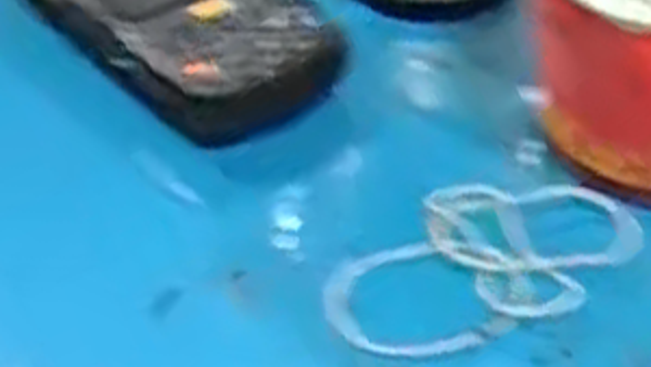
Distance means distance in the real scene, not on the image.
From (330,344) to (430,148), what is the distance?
12.9 cm

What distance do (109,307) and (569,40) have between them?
0.163m

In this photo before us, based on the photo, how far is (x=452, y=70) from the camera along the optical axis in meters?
0.606

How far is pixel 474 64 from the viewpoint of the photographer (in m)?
0.608

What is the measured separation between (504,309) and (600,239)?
0.049 meters

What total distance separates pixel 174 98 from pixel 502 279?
133 mm

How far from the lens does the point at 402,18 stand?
61.4 cm

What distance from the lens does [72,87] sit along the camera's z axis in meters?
0.573

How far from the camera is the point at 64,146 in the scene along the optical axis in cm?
54.9

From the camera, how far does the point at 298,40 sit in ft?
1.855

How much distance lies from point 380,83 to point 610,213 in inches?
4.63

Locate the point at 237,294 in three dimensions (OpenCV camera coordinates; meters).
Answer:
(-0.027, 0.034, 0.493)

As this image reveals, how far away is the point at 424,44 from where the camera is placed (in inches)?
24.02

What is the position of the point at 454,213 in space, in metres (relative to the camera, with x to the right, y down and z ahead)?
(0.042, 0.010, 0.513)

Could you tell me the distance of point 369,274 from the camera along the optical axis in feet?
1.652

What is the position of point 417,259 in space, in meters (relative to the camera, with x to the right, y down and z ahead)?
(0.030, 0.024, 0.507)

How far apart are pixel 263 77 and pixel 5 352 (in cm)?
13.5

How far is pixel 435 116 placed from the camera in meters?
0.597
